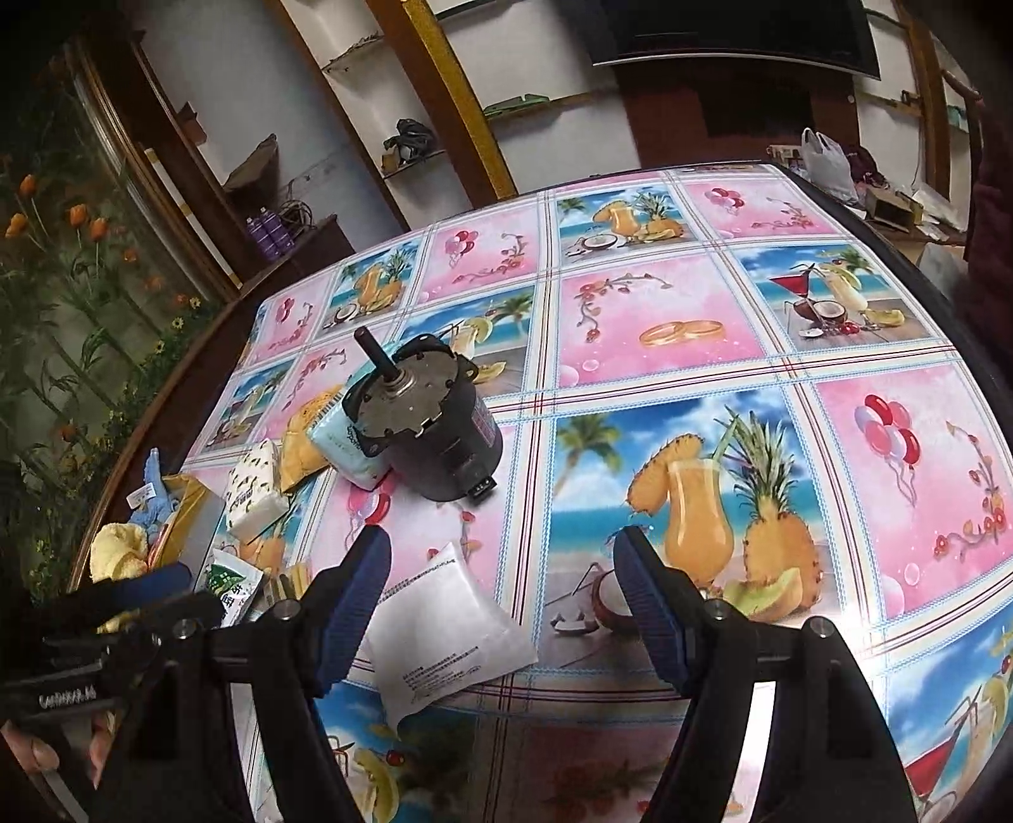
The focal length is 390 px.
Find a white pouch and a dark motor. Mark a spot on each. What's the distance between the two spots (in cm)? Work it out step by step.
White pouch: at (437, 635), depth ≈ 14.9 cm
Dark motor: at (420, 409), depth ≈ 16.7 cm
Difference across the image ≈ 9.7 cm
Depth difference = 16.7 − 14.9 = 1.8 cm
Total distance = √(difference across the image² + depth difference²) = √(9.7² + 1.8²) = 9.9 cm
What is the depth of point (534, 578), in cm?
15.8
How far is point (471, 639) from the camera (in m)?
0.143
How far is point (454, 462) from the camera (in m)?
0.178
